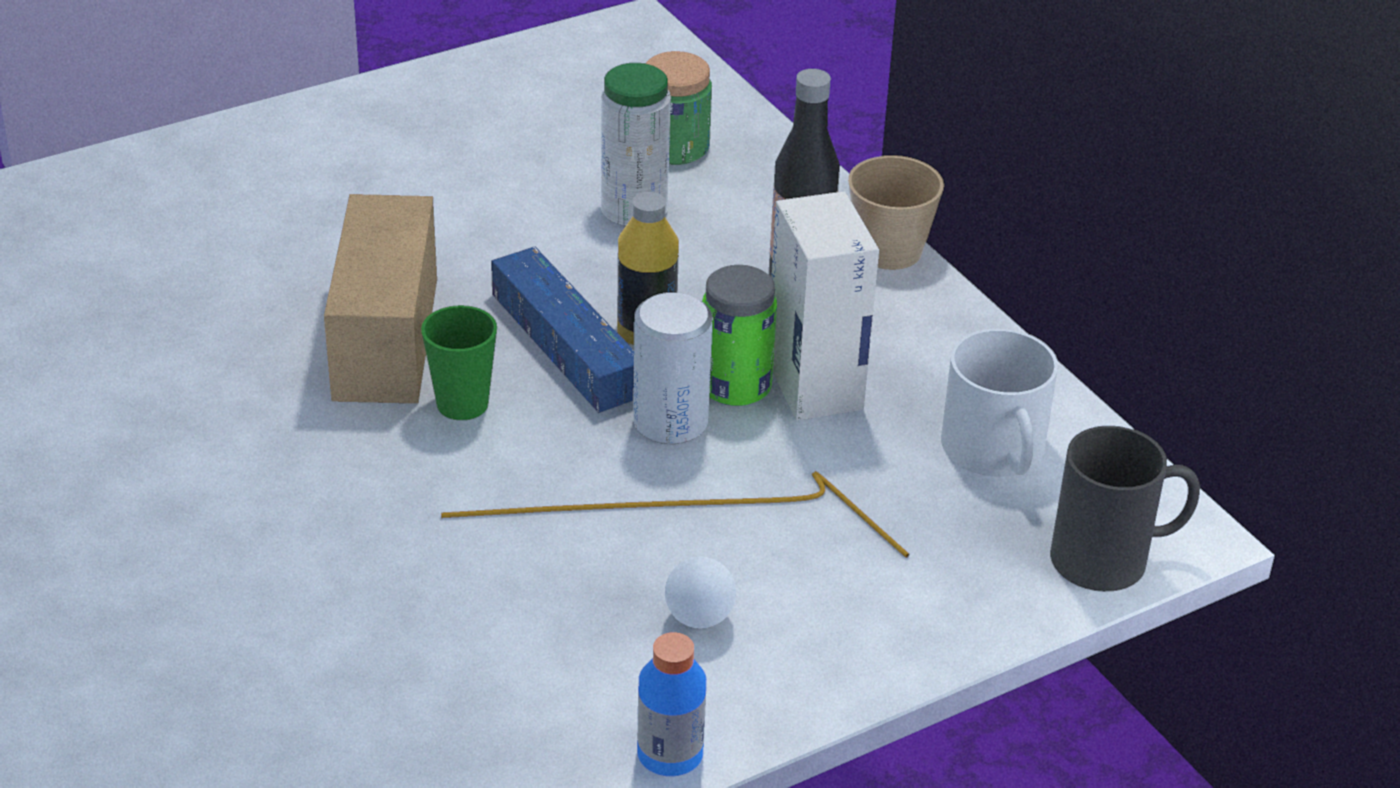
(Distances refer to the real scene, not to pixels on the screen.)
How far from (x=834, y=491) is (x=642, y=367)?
0.195m

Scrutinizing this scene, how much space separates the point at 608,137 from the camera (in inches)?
88.72

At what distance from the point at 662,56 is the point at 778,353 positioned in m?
0.419

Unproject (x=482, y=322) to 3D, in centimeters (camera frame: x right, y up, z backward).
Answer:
(-19.1, 6.3, -206.3)

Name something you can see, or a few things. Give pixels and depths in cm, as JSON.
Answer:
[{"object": "mug", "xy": [995, 417], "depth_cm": 199.7}, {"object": "jar", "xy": [633, 137], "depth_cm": 224.0}]

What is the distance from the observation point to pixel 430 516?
197.7 cm

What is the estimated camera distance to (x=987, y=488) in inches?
79.75

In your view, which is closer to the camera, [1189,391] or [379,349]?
[379,349]

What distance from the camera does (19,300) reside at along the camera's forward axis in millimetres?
2192

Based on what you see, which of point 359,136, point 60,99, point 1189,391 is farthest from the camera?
point 60,99

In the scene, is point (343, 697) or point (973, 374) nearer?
point (343, 697)

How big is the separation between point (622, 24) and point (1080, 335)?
0.647m

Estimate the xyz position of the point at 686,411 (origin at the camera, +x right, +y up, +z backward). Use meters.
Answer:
(-0.012, -0.015, -2.033)

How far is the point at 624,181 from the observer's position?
227.3 centimetres

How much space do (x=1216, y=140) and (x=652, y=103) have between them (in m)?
0.613

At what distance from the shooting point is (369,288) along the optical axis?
6.760 feet

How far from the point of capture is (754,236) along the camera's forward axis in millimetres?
2307

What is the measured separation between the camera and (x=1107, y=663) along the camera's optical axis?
2.923 metres
